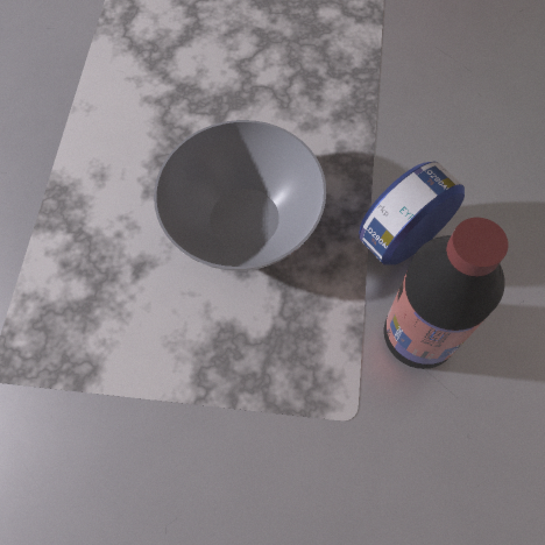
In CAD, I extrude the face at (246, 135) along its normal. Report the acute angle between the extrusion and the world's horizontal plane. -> about 29°
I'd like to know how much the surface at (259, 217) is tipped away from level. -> about 0°
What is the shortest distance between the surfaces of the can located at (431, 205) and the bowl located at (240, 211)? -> about 3 cm
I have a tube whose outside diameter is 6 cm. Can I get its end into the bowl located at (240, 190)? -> yep
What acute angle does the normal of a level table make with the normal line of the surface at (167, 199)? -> about 60°
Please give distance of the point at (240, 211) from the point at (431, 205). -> about 17 cm
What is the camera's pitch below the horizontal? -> about 66°
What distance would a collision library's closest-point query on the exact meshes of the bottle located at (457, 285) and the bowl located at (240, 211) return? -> about 8 cm
